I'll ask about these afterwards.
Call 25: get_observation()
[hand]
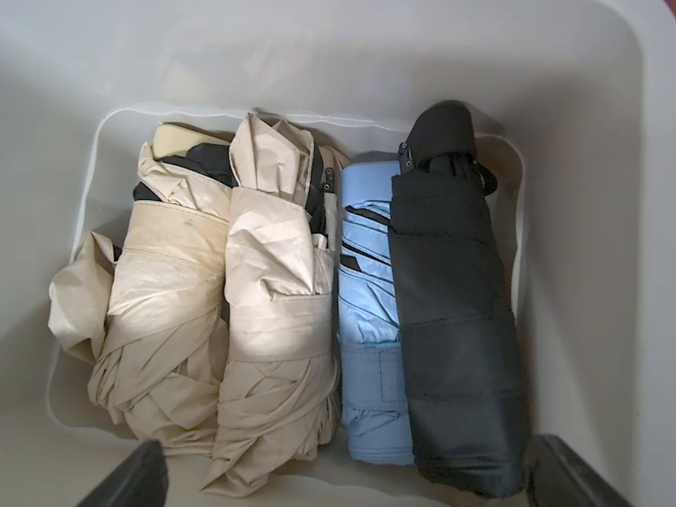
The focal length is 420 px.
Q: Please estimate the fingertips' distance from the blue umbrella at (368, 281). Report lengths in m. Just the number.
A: 0.136
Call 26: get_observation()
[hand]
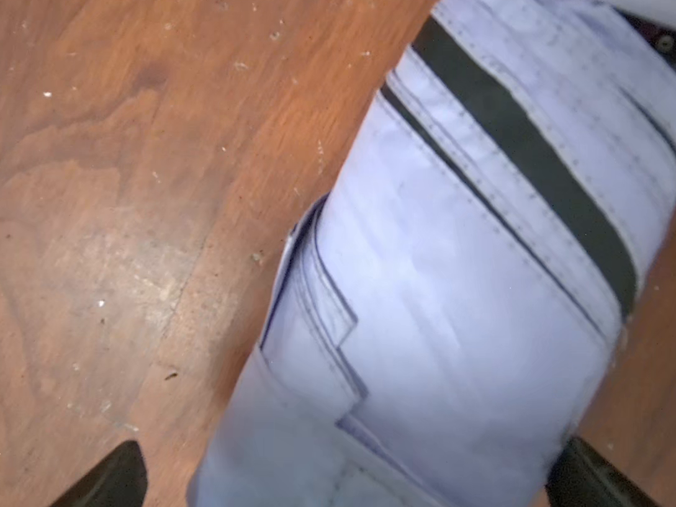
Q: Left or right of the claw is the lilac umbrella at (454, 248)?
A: right
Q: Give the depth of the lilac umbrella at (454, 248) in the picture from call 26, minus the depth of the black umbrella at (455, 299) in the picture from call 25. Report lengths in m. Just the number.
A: -0.105
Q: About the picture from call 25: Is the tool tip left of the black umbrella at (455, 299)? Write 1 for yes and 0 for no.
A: 1
